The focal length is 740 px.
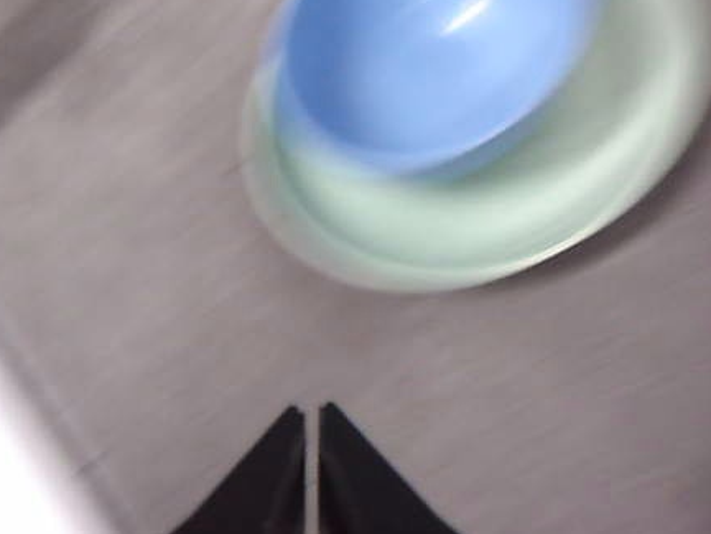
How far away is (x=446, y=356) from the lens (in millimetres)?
321

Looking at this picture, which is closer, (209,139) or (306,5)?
(306,5)

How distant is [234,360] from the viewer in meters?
0.35

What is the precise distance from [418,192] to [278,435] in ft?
0.83

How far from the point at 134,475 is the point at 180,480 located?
24mm

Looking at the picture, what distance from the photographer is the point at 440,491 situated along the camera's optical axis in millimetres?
302

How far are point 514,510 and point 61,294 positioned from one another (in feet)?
0.82

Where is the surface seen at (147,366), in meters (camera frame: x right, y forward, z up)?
(-0.102, 0.359, -0.049)

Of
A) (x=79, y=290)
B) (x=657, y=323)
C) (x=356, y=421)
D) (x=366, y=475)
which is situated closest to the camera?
(x=366, y=475)

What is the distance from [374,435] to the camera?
317 millimetres

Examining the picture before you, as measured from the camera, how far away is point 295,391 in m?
0.33

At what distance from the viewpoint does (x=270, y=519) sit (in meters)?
0.09

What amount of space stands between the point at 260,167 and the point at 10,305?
0.517ft

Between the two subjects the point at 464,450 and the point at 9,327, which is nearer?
the point at 464,450

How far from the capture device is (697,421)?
28.5 cm

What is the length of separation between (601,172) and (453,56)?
0.09 metres

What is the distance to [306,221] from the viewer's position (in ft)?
1.19

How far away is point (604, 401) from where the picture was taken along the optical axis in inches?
11.67

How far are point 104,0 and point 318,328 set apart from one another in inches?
10.81

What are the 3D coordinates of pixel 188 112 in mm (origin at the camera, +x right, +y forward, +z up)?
(-94, 412, 87)

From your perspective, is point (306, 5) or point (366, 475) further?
point (306, 5)

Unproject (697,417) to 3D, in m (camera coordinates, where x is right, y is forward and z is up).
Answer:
(0.126, 0.285, -0.056)

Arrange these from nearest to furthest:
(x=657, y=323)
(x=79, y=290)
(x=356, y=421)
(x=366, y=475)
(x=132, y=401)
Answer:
1. (x=366, y=475)
2. (x=657, y=323)
3. (x=356, y=421)
4. (x=132, y=401)
5. (x=79, y=290)
